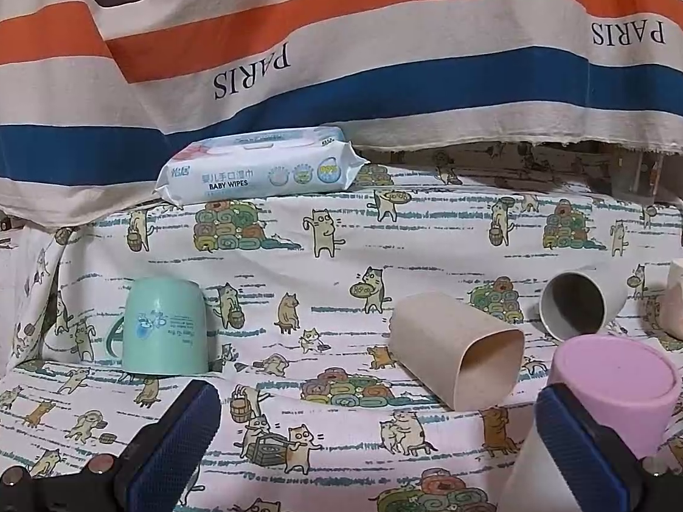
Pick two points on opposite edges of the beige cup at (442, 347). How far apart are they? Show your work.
Actual size ≈ 12.3 cm
Edge pixels: (390, 322), (516, 384)
Size in pixels = √((516 - 390)² + (384 - 322)²) = 140 px
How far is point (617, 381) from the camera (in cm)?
12.6
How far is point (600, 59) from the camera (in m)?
0.386
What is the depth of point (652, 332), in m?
0.413
